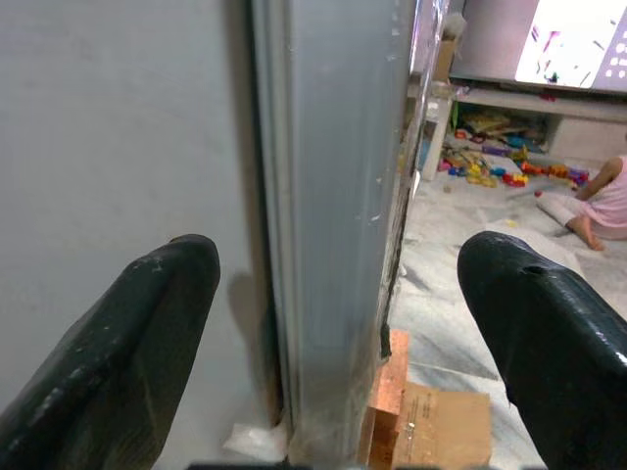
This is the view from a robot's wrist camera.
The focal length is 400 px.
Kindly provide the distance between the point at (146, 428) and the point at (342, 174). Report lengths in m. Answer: Around 0.075 m.
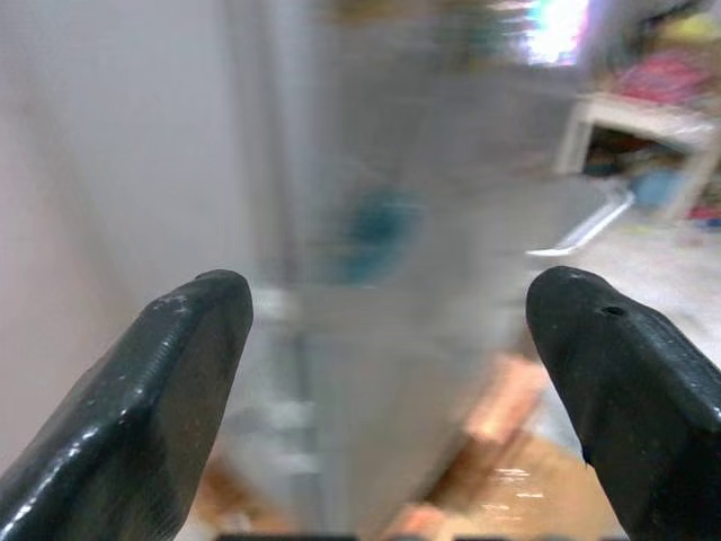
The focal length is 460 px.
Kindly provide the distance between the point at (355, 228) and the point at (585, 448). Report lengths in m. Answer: Around 0.196 m.
